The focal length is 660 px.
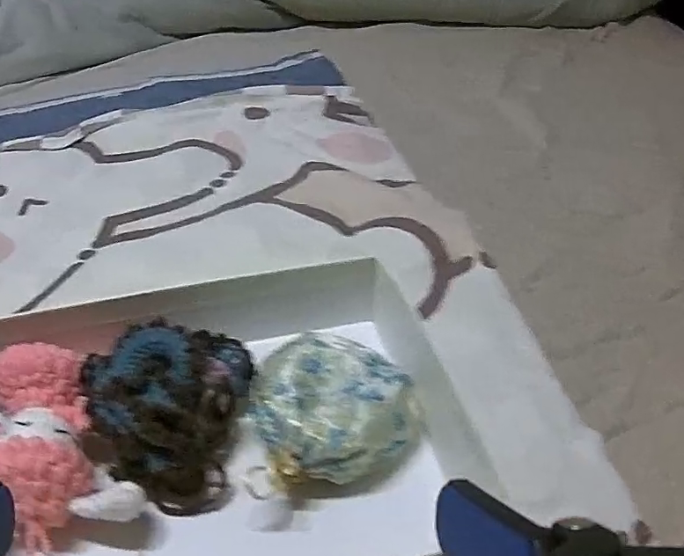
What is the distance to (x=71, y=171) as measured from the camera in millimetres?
527

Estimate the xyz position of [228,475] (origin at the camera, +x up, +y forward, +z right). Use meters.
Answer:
(-0.101, 0.323, -0.057)

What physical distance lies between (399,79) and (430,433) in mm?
473

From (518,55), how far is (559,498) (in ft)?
2.10

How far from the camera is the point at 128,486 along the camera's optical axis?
0.941ft

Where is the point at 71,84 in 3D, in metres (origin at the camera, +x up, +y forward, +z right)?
(0.228, 0.686, -0.302)

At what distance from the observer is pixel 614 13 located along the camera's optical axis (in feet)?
3.01

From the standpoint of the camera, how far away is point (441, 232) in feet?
1.46

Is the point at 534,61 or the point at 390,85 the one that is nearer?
the point at 390,85

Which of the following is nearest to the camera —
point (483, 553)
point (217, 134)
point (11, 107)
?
point (483, 553)

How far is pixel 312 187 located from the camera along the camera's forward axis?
0.51 m

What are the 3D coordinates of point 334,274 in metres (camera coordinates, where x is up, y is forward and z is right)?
(0.002, 0.393, -0.004)

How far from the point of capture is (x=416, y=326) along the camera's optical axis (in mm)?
355

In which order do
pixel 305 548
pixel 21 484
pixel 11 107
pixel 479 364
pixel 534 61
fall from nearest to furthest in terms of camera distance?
pixel 21 484 < pixel 305 548 < pixel 479 364 < pixel 11 107 < pixel 534 61

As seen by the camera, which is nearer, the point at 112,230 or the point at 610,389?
the point at 610,389

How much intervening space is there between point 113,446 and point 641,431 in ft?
1.06

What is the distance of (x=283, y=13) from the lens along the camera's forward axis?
2.637ft

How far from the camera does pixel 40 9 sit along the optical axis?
68.9cm

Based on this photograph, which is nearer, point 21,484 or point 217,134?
point 21,484

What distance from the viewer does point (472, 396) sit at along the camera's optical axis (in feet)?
1.19

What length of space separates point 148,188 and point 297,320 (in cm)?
19.7

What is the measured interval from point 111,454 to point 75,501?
0.04 metres

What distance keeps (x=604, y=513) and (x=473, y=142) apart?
0.41 meters
